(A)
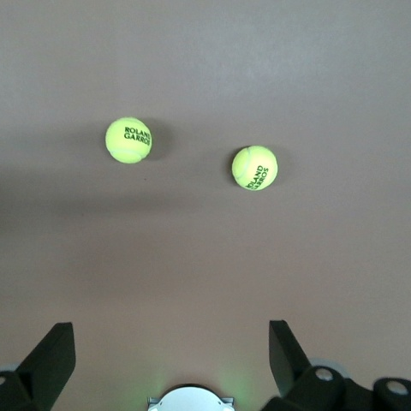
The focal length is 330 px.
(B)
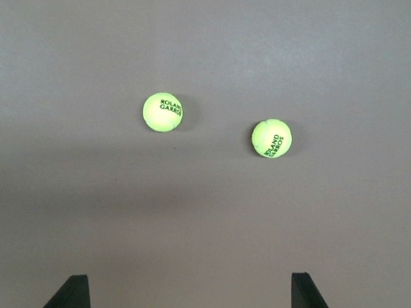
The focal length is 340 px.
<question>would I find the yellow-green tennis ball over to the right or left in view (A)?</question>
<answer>left</answer>
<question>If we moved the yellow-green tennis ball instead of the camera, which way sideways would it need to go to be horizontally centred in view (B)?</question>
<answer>left</answer>
